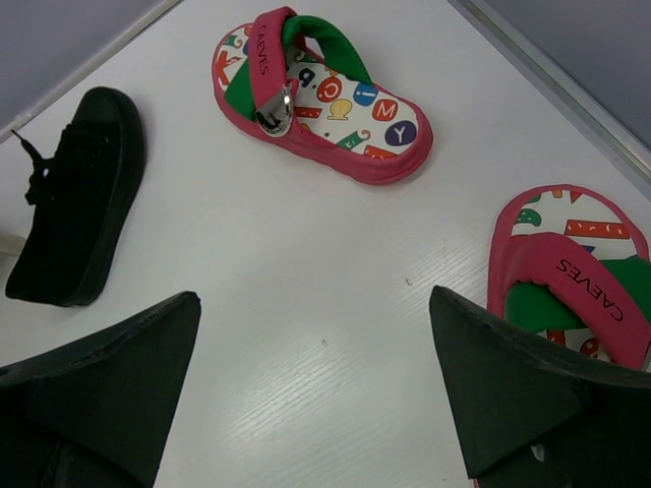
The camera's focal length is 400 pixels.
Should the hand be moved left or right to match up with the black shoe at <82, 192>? Left
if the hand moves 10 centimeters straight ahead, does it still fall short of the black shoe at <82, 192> Yes
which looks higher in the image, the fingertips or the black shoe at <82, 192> The black shoe at <82, 192>
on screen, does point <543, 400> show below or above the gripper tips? Below
